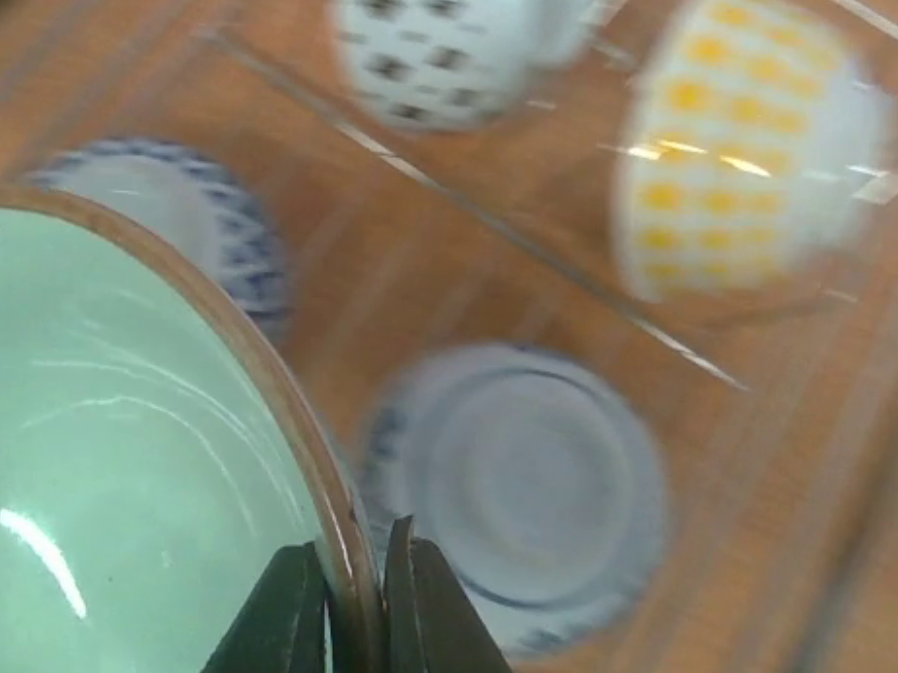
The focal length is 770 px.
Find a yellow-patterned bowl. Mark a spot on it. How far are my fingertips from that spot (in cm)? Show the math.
Where the fingertips would meet: pixel (353, 584), depth: about 9.5 cm
Yellow-patterned bowl: pixel (757, 133), depth: about 23.3 cm
Forward = object depth - fingertip depth = 23.3 - 9.5 = 13.8 cm
Right of the fingertips: about 12.5 cm
Down from the fingertips: about -8.9 cm
Total distance = sqrt(forward^2 + right^2 + down^2) = sqrt(13.8^2 + 12.5^2 + (-8.9)^2) = 20.6 cm
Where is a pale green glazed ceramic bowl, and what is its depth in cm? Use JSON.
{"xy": [28, 456], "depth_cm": 13.8}
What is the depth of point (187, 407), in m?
0.12
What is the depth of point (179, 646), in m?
0.13
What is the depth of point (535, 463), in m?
0.24
